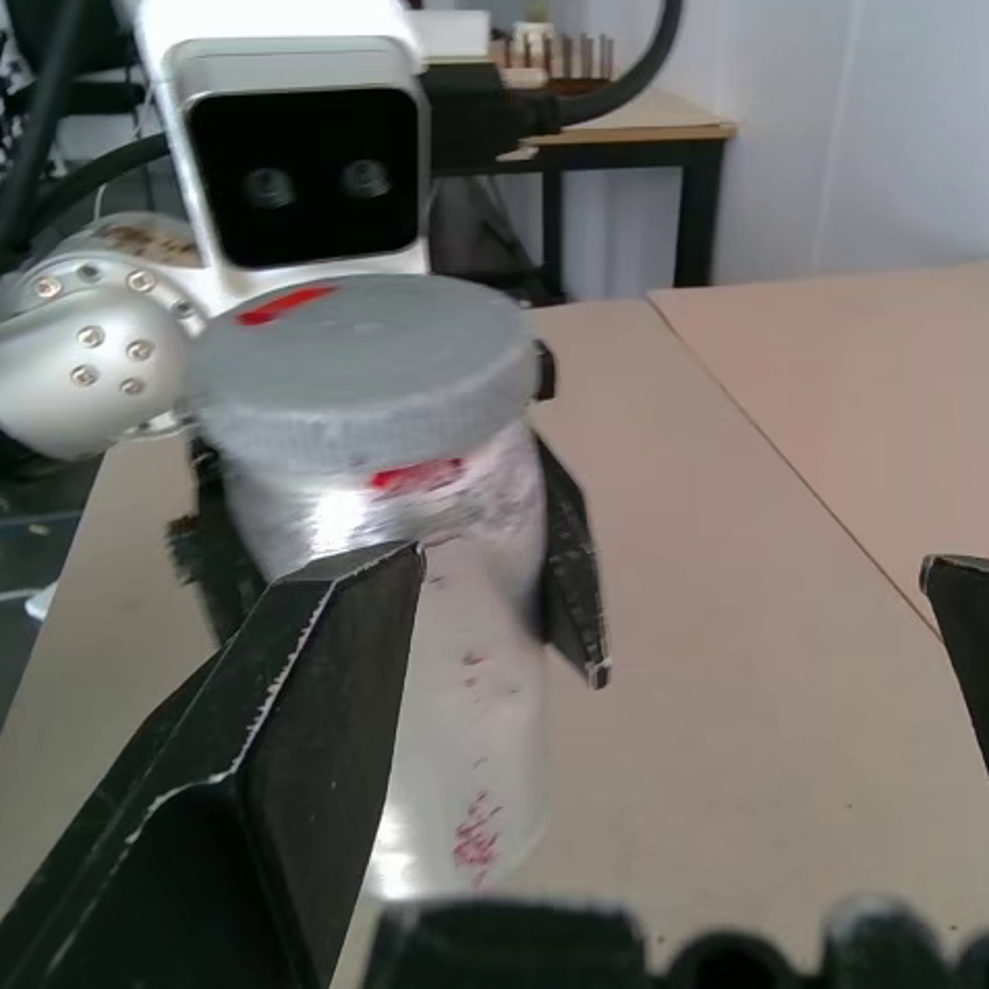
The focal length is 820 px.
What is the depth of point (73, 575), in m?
0.385
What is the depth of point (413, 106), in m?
0.149
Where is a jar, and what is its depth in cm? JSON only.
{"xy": [359, 403], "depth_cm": 10.6}
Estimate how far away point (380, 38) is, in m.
0.145
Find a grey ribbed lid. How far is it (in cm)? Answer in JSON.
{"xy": [386, 368], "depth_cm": 11.4}
